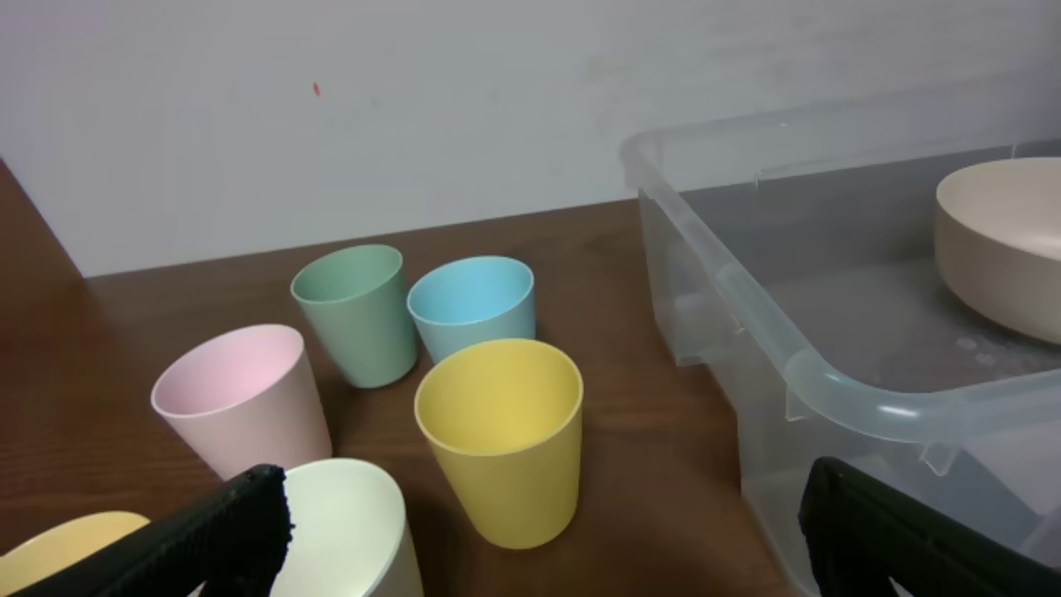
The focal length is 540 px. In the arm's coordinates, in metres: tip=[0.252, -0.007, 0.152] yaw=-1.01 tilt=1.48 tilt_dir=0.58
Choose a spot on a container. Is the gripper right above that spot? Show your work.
Container: at (862, 390)
Spot straight below the gripper: below the image
Error right in the image ≈ 0.090 m
Error up in the image ≈ 0.051 m
Image right, in the arm's axes = (cos(yaw), sin(yaw)) = (cos(-1.01), sin(-1.01)) = (0.532, -0.847)
Image up, in the arm's axes = (-sin(yaw), cos(yaw)) = (0.847, 0.532)
Move = error right · image right + error up · image up = 0.090 · (0.532, -0.847) + 0.051 · (0.847, 0.532) = (0.091, -0.049) m
Goal = tip + move = (0.252, -0.007) + (0.091, -0.049) = (0.343, -0.056) m
Length of the move = √(0.091² + (-0.049)²) = 0.103 m
Lined up (within 0.02 m)? 0.103 ≥ 0.02, so no
